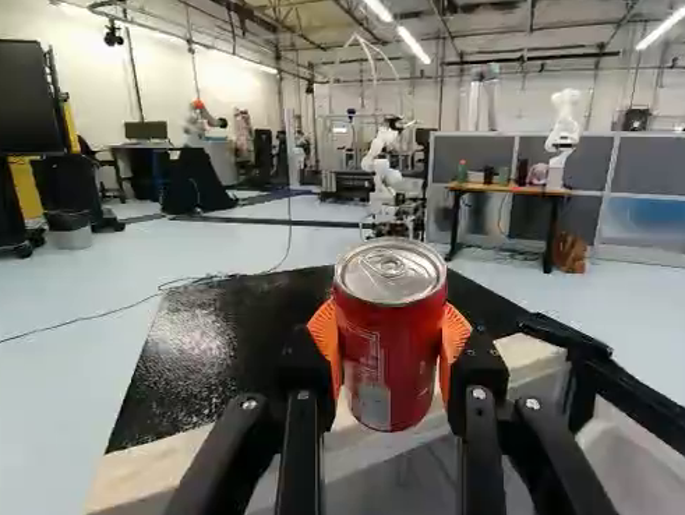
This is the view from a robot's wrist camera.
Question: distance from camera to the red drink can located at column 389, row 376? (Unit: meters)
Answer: roughly 0.173 meters

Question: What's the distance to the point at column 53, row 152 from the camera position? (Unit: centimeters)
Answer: roughly 310.8 centimeters

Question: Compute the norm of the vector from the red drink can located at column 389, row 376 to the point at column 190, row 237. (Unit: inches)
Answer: roughly 171.1 inches

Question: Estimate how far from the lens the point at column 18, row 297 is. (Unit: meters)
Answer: roughly 2.646 meters

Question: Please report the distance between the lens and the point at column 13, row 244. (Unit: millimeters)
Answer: roughly 3590 millimeters

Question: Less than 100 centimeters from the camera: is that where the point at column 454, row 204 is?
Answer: no

